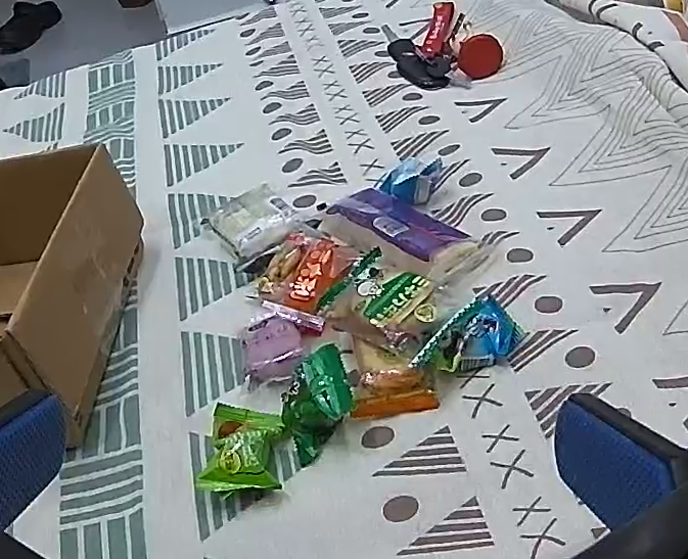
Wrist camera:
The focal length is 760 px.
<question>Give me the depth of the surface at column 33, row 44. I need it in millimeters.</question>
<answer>2086</answer>
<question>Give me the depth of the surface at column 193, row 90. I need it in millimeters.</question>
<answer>763</answer>
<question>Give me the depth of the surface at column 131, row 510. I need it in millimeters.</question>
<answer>414</answer>
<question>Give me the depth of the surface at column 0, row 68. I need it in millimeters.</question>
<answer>1983</answer>
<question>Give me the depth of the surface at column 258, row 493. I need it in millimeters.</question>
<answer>412</answer>
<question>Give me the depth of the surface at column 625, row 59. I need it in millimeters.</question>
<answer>585</answer>
